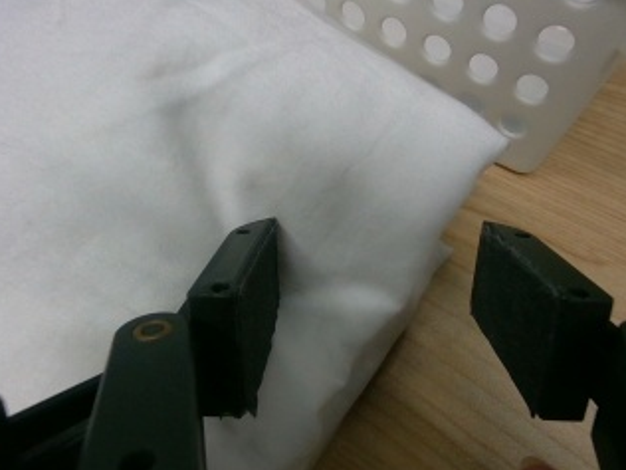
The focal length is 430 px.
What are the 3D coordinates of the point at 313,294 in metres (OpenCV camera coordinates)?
(0.000, 0.014, 0.101)

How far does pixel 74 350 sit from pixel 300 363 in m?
0.052

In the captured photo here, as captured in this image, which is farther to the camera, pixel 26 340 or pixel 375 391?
pixel 375 391

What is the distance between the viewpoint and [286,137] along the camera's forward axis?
0.125 m

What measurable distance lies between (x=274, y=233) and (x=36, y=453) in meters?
0.056

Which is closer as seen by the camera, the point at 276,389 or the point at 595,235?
the point at 276,389

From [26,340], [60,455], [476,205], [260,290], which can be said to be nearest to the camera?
[60,455]

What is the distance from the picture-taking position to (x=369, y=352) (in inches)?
3.93

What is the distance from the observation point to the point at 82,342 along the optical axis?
3.98 inches

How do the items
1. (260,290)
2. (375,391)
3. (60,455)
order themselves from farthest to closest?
(375,391)
(260,290)
(60,455)

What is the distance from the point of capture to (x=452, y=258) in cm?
14.4

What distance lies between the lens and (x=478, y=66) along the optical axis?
13.4 cm

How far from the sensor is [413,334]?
0.440ft

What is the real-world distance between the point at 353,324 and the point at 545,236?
0.280 ft

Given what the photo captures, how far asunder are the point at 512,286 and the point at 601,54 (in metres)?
0.072

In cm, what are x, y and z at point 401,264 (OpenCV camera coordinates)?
(2.1, 0.7, 10.1)

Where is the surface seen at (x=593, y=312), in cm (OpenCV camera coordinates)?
(4.4, 1.2, 6.5)

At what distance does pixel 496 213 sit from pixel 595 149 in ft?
0.160

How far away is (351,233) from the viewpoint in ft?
0.383

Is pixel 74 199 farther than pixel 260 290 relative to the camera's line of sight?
Yes

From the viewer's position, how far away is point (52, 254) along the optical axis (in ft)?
0.431

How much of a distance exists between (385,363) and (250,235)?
0.065m

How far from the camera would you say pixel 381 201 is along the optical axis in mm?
114
